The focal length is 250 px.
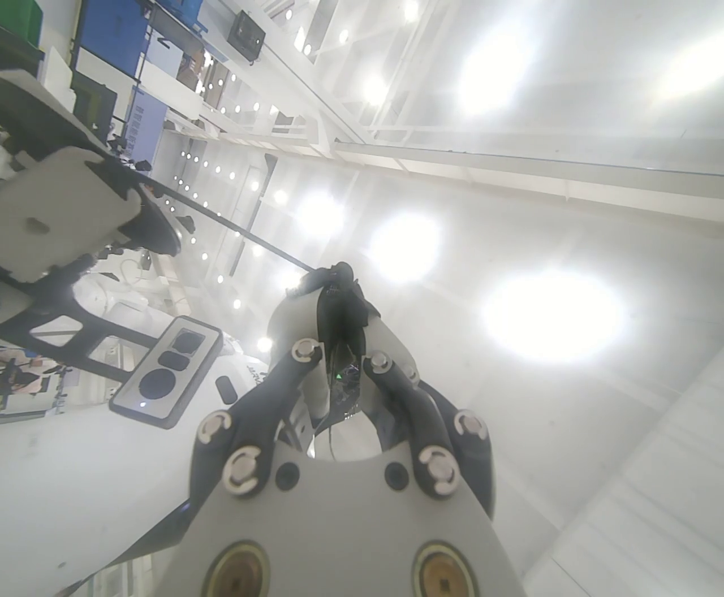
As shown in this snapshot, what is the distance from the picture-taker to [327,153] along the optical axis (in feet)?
17.59

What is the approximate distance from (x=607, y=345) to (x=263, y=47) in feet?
22.63

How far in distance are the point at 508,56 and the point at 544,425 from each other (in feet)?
15.63

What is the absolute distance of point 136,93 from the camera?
4.55 meters

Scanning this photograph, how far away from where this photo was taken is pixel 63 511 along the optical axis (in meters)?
0.29

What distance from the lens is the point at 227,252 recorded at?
624.5 cm

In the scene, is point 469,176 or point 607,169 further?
point 469,176

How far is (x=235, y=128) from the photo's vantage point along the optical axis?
6.00 m

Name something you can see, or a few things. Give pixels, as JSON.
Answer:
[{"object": "strap", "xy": [226, 223]}]

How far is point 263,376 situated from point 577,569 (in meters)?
4.83

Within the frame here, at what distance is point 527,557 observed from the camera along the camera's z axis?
10.503ft

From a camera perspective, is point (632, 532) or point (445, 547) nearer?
point (445, 547)

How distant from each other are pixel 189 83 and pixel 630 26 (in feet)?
21.89

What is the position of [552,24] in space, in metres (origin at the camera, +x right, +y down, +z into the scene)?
(2.373, -3.151, 2.929)

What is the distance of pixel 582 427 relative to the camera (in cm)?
305.8

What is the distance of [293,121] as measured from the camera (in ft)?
18.08

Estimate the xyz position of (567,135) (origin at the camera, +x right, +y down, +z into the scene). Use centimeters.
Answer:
(258.0, -189.8, 298.0)

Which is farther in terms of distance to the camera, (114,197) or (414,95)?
(414,95)
